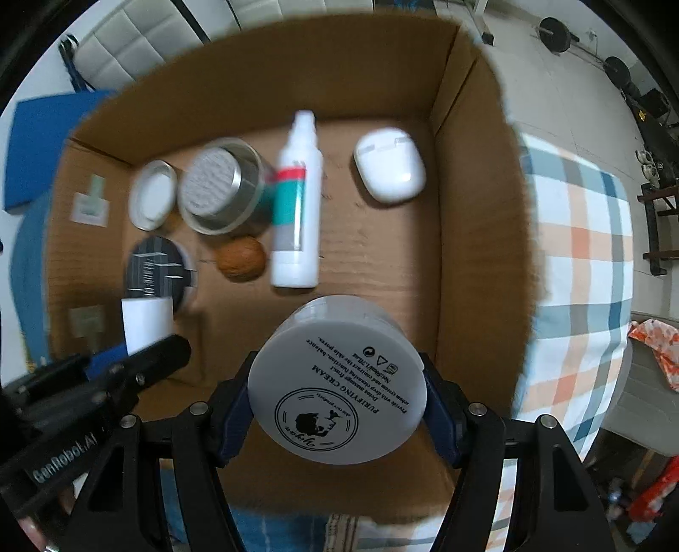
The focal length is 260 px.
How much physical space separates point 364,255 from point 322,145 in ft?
0.305

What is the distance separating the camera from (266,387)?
0.091 metres

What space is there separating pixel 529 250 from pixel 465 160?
0.072 m

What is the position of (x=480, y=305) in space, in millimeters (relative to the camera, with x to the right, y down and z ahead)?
(70, 9, 114)

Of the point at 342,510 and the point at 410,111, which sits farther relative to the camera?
the point at 410,111

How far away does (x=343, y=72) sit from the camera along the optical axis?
0.129 metres

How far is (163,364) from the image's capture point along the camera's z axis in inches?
4.47

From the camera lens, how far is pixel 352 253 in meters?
0.188

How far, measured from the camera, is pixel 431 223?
177mm

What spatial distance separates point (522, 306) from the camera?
7.8cm

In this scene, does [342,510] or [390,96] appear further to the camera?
[390,96]

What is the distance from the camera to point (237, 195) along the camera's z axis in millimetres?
147

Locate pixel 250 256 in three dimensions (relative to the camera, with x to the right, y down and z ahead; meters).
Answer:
(-0.061, -0.021, 0.179)

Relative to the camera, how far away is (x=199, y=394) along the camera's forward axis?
7.80 inches

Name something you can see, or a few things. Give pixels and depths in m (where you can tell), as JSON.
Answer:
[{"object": "blue striped cover", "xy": [25, 263]}, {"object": "cylinder", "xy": [146, 325], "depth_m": 0.121}, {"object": "white cream jar", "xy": [339, 377], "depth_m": 0.089}, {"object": "plaid sheet", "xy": [582, 237]}, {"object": "box", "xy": [475, 178], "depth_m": 0.112}]

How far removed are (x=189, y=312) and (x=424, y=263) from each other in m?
0.204

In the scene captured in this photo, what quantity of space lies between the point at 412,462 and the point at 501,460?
0.093 meters

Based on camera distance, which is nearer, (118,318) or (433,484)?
(433,484)
